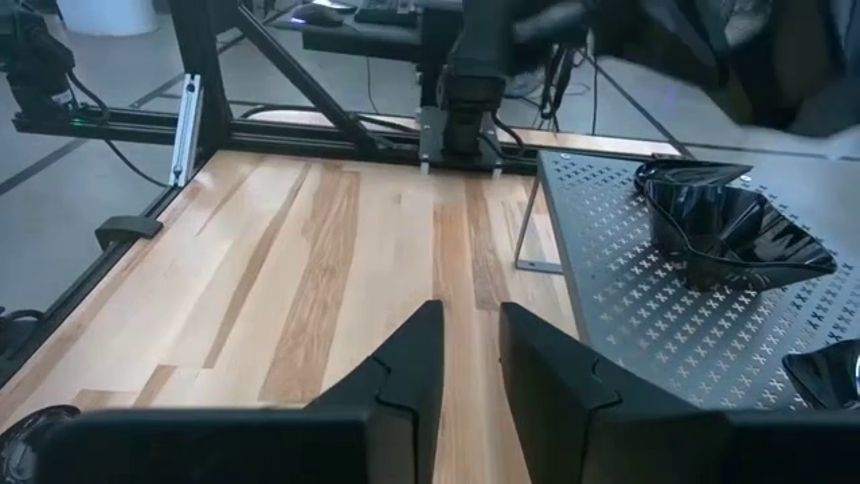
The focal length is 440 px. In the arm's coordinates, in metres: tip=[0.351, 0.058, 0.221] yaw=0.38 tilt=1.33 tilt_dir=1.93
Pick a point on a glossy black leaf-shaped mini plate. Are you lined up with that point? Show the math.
Glossy black leaf-shaped mini plate: pixel (739, 246)
Where the gripper would land if lowered vertically: below the image
Error right in the image: about 0.205 m
Error up in the image: about 0.161 m
Image right, in the arm's axes = (cos(yaw), sin(yaw)) = (cos(0.38), sin(0.38)) = (0.929, 0.371)
Image up, in the arm's axes = (-sin(yaw), cos(yaw)) = (-0.371, 0.929)
Move = error right * image right + error up * image up = 0.205 * (0.929, 0.371) + 0.161 * (-0.371, 0.929) = (0.131, 0.226) m
Target = tip + move = (0.351, 0.058) + (0.131, 0.226) = (0.482, 0.284) m
Distance to move = sqrt(0.131^2 + 0.226^2) = 0.261 m
Lined up (within 0.02 m)? 0.261 >= 0.02, so no
